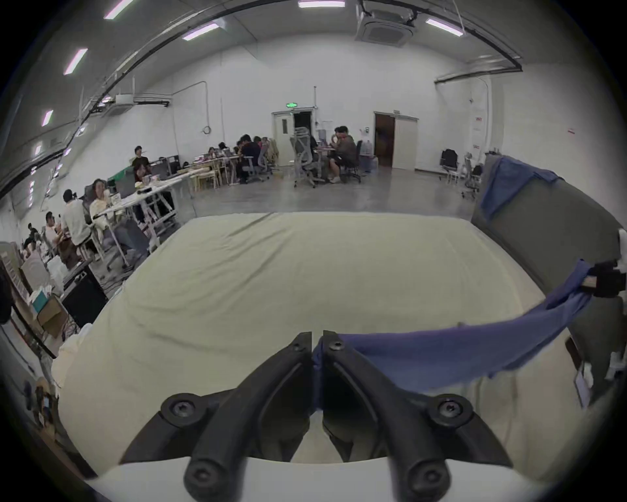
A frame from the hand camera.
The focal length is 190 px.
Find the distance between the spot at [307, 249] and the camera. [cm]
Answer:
I'd say 75.9cm.
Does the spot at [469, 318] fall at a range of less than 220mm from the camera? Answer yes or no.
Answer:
No
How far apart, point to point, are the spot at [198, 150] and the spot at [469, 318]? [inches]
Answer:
That's roughly 343.3in.
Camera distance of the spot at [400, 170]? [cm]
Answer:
It's about 584.8cm away.
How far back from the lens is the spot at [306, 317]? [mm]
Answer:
Depth: 481mm.
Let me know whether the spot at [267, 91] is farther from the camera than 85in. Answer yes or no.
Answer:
Yes
